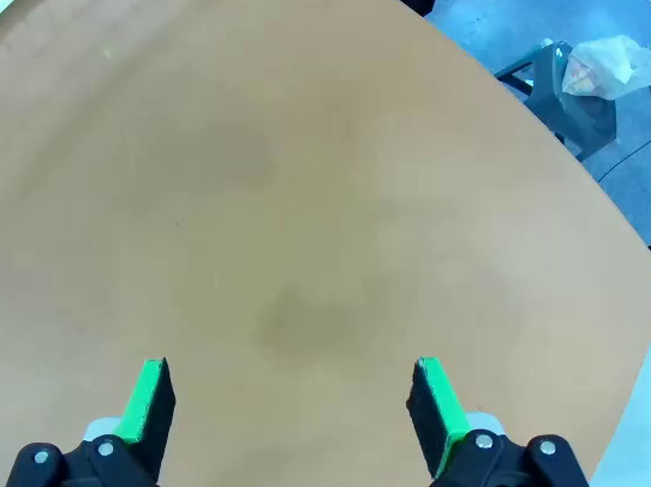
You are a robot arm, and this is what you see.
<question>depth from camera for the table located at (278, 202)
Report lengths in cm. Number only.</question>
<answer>31.1</answer>
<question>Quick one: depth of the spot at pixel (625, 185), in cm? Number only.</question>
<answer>133.7</answer>
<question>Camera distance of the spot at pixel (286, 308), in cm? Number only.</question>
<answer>30.0</answer>
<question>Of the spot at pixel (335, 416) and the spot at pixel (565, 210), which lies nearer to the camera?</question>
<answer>spot at pixel (335, 416)</answer>
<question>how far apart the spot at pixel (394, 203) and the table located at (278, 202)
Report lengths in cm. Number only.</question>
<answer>8.9</answer>
